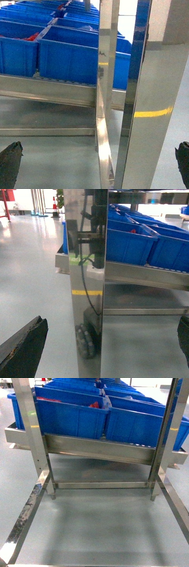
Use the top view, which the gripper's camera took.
Find the distance between the post at pixel (142, 100) and the camera. Measure in millimeters. Leave out the unit.
Answer: 183
Which way, and how far, should the hand shift sideways to be centered on the post at pixel (142, 100) in millimeters?
Answer: right by 49
